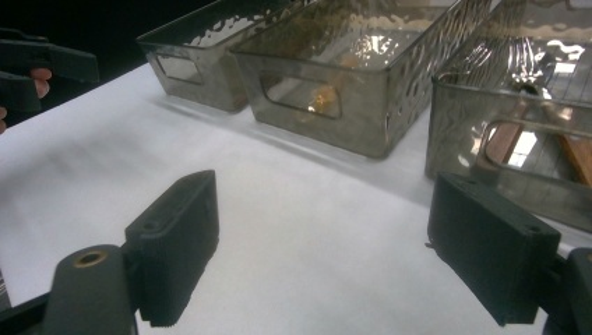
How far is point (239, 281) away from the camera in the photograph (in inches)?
7.33

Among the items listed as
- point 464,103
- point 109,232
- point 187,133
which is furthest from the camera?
point 187,133

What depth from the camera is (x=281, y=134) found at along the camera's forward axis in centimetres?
29.3

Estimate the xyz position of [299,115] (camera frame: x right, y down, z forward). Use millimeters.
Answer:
(3, -45, 264)

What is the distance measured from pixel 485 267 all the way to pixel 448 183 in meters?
0.024

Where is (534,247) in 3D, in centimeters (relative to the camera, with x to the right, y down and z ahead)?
(5.0, 1.7, 6.3)

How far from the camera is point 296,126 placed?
278 millimetres

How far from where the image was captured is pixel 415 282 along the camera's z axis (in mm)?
165

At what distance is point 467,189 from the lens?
8.2 cm

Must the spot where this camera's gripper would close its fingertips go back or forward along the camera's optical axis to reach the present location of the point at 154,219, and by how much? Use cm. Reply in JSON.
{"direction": "back", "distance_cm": 4.5}

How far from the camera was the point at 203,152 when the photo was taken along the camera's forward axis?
0.971ft

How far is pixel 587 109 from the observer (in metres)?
0.131

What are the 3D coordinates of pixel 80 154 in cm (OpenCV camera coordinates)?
(-24.2, -1.5, 33.9)

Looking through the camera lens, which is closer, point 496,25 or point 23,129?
point 496,25

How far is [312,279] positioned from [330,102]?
13.0cm

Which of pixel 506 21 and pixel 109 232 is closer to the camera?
pixel 109 232

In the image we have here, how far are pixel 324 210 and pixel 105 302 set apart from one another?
0.571 feet

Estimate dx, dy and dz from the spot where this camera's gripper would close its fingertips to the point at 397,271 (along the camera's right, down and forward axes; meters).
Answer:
(0.049, 0.053, 0.059)

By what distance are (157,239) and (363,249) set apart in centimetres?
14.7

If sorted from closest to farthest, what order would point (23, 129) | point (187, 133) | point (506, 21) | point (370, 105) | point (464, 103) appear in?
1. point (464, 103)
2. point (370, 105)
3. point (506, 21)
4. point (187, 133)
5. point (23, 129)

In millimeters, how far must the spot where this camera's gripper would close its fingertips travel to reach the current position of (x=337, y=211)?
104

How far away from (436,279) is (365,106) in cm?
11.7

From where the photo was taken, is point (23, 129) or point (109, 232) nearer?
point (109, 232)

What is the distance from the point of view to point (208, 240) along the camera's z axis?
0.281ft

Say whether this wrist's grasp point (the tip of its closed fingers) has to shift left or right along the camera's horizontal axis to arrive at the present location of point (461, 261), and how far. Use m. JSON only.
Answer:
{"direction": "right", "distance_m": 0.036}

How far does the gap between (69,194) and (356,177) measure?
0.881 ft

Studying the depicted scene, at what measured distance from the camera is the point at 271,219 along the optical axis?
0.714ft
